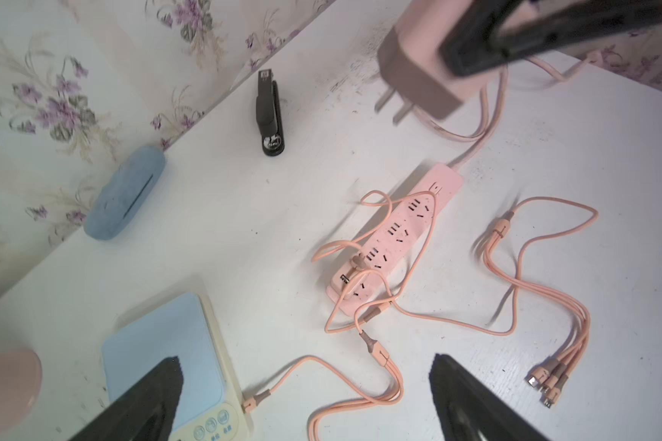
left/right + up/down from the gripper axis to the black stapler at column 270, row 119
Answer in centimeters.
Left by 5.3cm, then up by 4.8cm.

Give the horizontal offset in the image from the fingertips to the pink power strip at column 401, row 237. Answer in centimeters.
Right by 11.7cm.

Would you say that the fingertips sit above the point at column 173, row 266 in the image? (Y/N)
N.

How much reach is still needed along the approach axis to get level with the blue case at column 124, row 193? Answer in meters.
~0.303m.

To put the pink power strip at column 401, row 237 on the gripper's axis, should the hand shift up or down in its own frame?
Down.

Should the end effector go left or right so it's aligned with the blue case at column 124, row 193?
Left.

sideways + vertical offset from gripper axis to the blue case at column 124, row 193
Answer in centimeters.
Left by 27.7cm, then down by 4.7cm.

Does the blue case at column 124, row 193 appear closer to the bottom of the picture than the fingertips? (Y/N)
N.

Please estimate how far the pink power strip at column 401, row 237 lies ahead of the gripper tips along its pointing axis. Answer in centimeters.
~21.7cm.

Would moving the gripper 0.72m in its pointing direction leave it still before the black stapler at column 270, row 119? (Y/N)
N.

